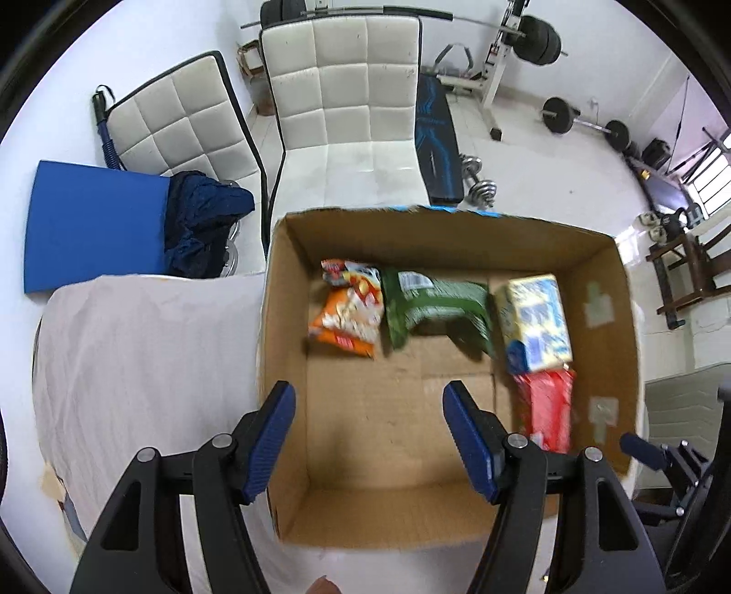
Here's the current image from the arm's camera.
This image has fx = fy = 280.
<question>Calculate the distance from the orange snack bag @ column 347, row 315 to the whole white quilted chair @ column 347, row 91. Give it in m.</question>
<answer>0.663</answer>
<question>How far is it from the red packet @ column 547, row 411 over to the white cloth @ column 137, row 347 in m?</question>
<answer>0.496</answer>
<question>what is distance of the spot at column 305, row 334 to the camera
Give it in m.</question>
<answer>0.270</answer>
<question>How far is the pale blue-printed pack @ column 537, row 320 from the open cardboard box @ column 284, row 365 in m?</question>
<answer>0.233</answer>
<question>For this image, determine the depth of the green pouch @ column 435, row 307. Give it in m.</question>
<answer>0.238</answer>
<question>What's the depth to the spot at column 378, row 450 in m?</question>
<answer>0.254</answer>
<question>If I'm looking through this camera, how far away is the red packet @ column 547, row 411 in m?</question>
<answer>0.230</answer>
